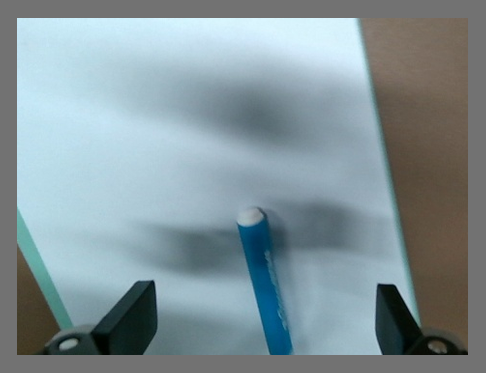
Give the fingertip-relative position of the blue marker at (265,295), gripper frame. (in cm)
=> left 0.6, then down 2.9, then forward 5.4
